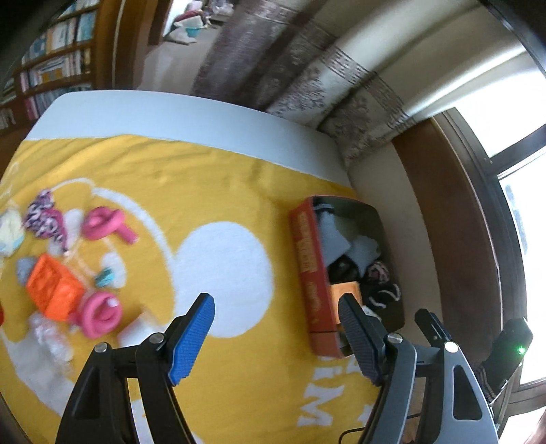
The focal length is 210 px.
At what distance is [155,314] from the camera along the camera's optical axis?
0.679ft

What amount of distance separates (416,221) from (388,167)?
13.2 centimetres

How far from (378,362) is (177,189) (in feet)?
1.004

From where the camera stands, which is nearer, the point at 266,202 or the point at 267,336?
the point at 267,336

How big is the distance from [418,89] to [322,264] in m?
0.369

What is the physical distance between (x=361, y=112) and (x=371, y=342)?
1.612ft

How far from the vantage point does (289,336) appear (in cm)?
27.3

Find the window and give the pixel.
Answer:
[522, 191]

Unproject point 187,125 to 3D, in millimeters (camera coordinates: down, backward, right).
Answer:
(-217, -327, -169)

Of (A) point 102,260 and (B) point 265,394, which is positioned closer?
(A) point 102,260

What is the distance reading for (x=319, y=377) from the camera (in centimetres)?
26.5

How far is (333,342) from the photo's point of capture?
24.2 centimetres

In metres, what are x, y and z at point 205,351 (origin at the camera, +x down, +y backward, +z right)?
(0.134, -0.217, -0.086)

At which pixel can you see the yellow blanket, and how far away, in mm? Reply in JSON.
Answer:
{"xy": [222, 178], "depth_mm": 318}

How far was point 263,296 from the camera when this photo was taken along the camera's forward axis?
0.279 meters

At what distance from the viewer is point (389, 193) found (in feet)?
1.264

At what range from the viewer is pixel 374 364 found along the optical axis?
64 mm

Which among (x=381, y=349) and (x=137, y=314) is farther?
(x=137, y=314)

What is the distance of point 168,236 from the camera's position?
0.813 ft

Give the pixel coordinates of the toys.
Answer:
(58, 273)
